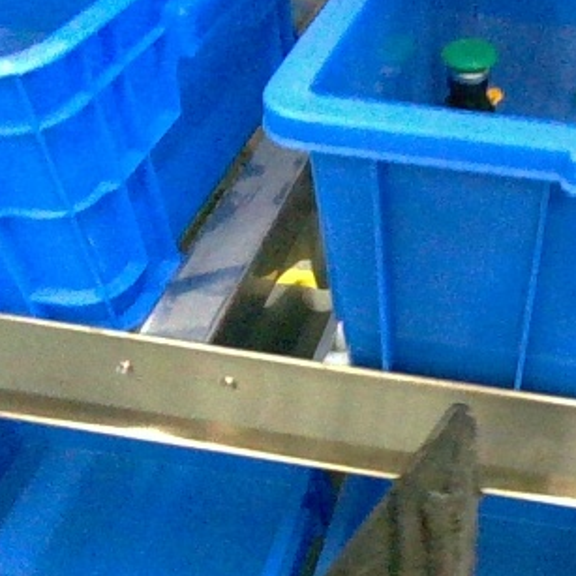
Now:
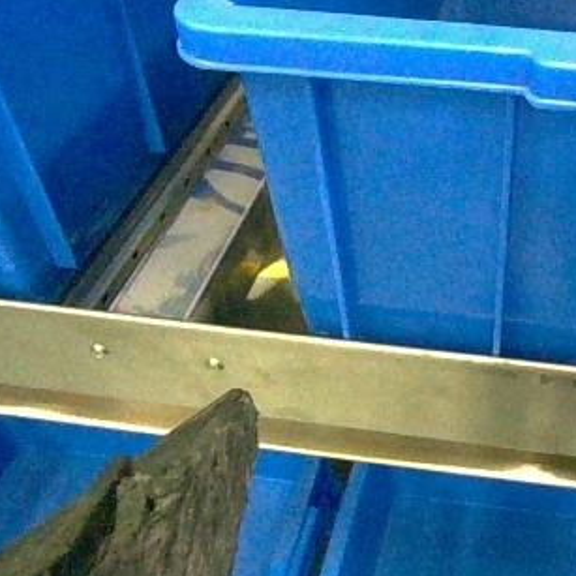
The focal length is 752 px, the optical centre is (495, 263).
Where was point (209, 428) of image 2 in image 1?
on the gripper
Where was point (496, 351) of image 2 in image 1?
[518, 384]
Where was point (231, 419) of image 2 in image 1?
on the gripper
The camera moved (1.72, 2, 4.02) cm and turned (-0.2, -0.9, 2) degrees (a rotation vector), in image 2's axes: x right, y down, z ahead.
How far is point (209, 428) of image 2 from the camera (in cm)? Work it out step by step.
In image 1: it moves with the camera, so can't triangulate
Depth ≈ 9.2 cm
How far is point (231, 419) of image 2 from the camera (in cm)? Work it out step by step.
In image 1: it moves with the camera, so can't triangulate
Depth ≈ 9.7 cm
